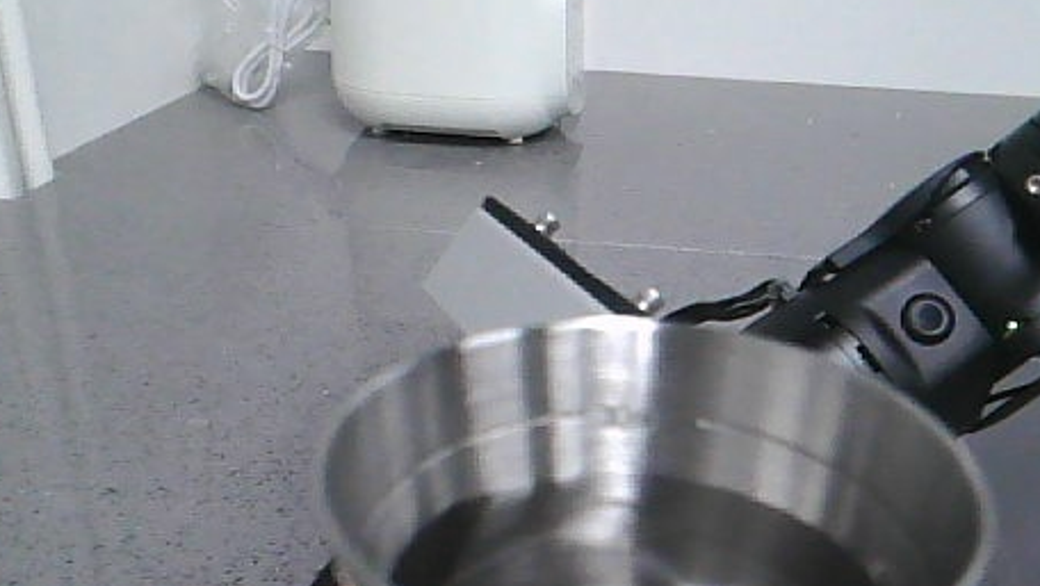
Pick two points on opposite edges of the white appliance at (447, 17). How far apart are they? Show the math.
Actual span ≈ 19.4 cm
Endpoints: (329, 17), (582, 17)
Span in pixels = 582 − 329 = 253 px
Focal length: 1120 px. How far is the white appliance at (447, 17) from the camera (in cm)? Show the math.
Distance = focal length × actual span / span in pixels = 1120 × 19.4 / 253 = 85.9 cm
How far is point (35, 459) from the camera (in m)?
0.45
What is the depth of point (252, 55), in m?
0.95
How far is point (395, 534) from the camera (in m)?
0.10
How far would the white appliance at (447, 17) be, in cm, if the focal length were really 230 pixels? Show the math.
Distance = focal length × actual span / span in pixels = 230 × 19.4 / 253 = 17.6 cm
